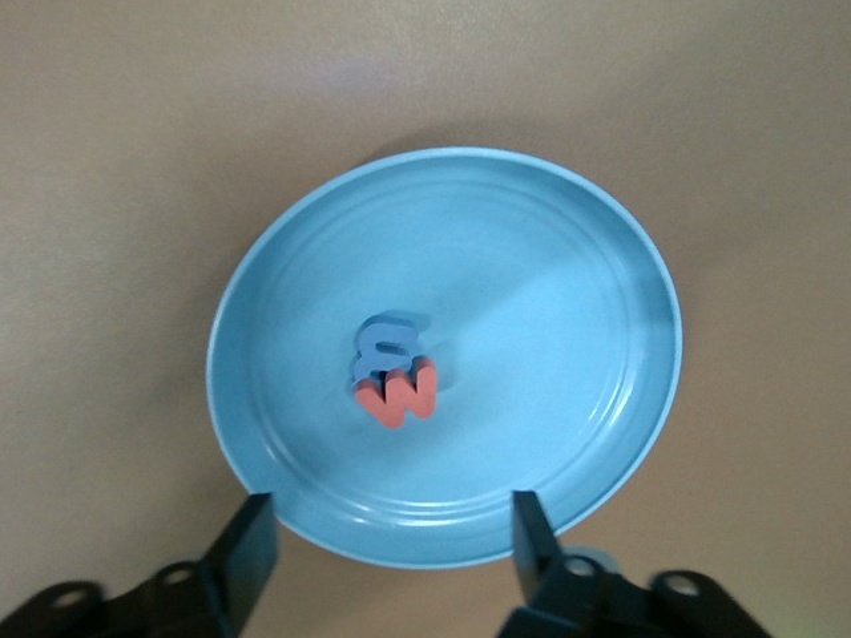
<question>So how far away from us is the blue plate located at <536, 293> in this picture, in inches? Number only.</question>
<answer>8.8</answer>
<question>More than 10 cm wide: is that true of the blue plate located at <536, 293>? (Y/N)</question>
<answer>Y</answer>
